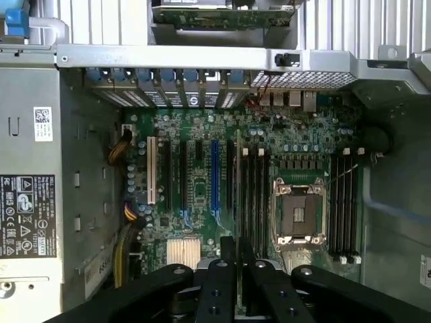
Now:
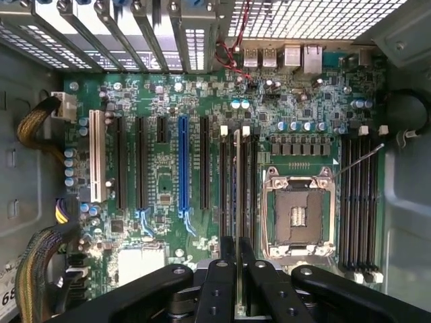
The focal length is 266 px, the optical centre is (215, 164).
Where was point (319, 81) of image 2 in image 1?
[314, 115]
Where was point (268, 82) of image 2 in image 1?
[277, 116]
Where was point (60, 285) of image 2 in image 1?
hidden
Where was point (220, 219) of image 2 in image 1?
[241, 216]
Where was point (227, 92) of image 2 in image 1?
[247, 122]
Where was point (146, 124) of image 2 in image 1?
[187, 146]
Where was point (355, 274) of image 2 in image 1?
[341, 257]
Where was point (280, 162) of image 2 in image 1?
[285, 174]
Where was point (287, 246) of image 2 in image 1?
[290, 237]
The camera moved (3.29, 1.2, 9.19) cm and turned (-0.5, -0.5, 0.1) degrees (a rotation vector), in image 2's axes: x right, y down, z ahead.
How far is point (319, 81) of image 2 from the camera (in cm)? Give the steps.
Same point in image 1: (314, 115)
Lens distortion: small
With the camera's turn undone = (314, 115) rotated by (0.5, 0.5, -0.1) degrees = (317, 112)
Shift in y = 112 − 81 = 31 px
Pixels from centre = 112 − 164 = -52 px
Depth = (focal length × move down − pixels from centre × move ahead) ÷ shift = (266 × 1.2 − (-52) × 9.19) ÷ 31 = (319.2 − (-477.88)) ÷ 31 = 797.08 ÷ 31 = 25.7 cm
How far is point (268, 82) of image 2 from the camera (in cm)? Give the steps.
Same point in image 1: (277, 116)
Lens distortion: small
With the camera's turn undone = (277, 116) rotated by (0.5, 0.5, -0.1) degrees = (279, 113)
Shift in y = 113 − 82 = 31 px
Pixels from centre = 113 − 164 = -51 px
Depth = (focal length × move down − pixels from centre × move ahead) ÷ shift = (266 × 1.2 − (-51) × 9.19) ÷ 31 = (319.2 − (-468.69)) ÷ 31 = 787.89 ÷ 31 = 25.4 cm
